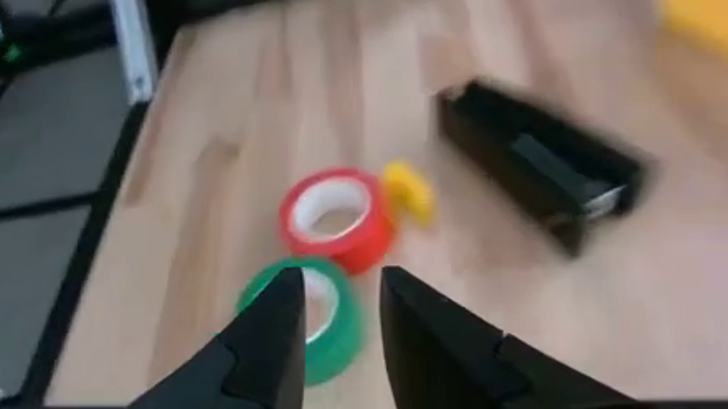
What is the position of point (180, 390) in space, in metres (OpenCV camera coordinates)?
(-0.021, 0.021, 0.059)

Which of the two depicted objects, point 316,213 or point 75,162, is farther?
point 75,162

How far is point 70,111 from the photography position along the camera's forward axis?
1.559 ft

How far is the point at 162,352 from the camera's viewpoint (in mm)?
287

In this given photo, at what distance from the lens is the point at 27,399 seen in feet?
0.927

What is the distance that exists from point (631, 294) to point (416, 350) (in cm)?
20.6

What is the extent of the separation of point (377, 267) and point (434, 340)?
0.712ft

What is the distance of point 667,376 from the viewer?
231 mm

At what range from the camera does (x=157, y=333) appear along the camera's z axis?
29.4cm

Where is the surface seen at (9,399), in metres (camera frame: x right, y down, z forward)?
(-0.201, 0.111, 0.281)

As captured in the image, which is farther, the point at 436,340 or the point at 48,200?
the point at 48,200

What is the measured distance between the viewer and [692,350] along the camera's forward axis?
0.236 m

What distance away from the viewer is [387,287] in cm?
9.9

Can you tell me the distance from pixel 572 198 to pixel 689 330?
72 millimetres

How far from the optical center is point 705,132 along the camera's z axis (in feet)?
0.996

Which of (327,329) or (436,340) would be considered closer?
(436,340)

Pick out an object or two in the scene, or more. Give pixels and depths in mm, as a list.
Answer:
- black stapler (540, 167): 280 mm
- small yellow tape roll (406, 193): 305 mm

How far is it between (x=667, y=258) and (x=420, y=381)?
0.222 meters
